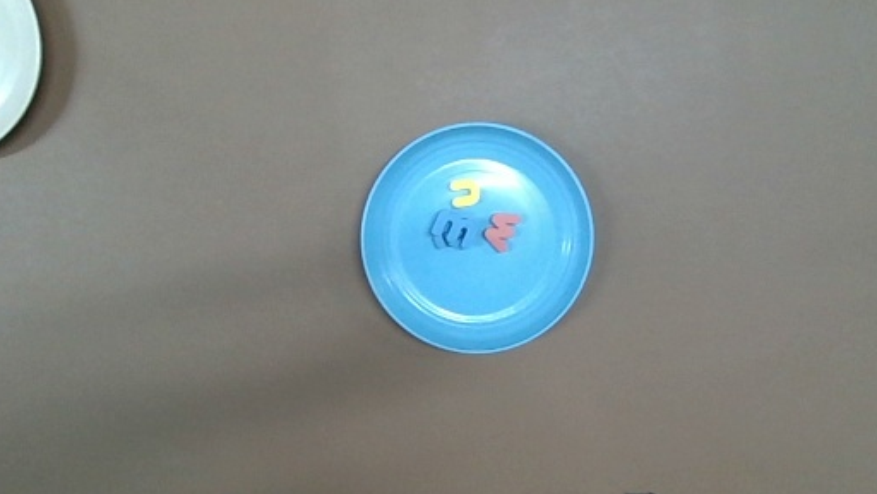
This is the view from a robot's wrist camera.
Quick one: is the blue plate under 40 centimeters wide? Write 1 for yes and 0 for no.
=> 1
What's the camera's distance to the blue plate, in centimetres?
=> 58.1 centimeters
